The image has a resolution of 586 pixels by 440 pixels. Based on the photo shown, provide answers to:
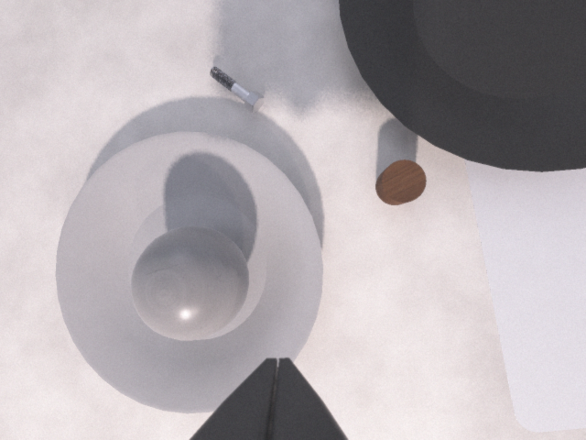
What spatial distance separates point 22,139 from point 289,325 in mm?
255

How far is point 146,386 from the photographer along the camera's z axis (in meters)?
0.202

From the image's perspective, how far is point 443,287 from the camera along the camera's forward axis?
0.201m

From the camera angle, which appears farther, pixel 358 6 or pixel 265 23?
pixel 265 23

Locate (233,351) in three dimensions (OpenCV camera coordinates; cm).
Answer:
(-4.1, 9.0, 20.7)

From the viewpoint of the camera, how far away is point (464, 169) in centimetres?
20.1

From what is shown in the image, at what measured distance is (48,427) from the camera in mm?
232

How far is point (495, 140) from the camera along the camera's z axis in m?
0.184

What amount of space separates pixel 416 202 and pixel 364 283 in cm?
6.6

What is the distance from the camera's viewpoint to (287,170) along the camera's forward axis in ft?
0.705

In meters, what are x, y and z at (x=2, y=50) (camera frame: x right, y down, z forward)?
(-0.235, -0.137, 0.244)

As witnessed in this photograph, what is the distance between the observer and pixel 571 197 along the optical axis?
7.61 inches

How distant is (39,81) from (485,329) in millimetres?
377

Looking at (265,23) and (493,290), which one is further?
(265,23)

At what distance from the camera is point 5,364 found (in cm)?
23.7

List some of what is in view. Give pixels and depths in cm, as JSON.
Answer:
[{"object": "cylinder", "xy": [401, 182], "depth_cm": 18.1}, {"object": "ball", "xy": [189, 282], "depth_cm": 15.0}, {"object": "bolt", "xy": [238, 90], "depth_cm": 21.0}, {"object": "plate", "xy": [159, 203], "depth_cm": 22.1}]

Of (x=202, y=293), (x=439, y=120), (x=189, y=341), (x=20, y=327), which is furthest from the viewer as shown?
(x=20, y=327)

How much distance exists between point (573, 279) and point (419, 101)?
0.150 meters
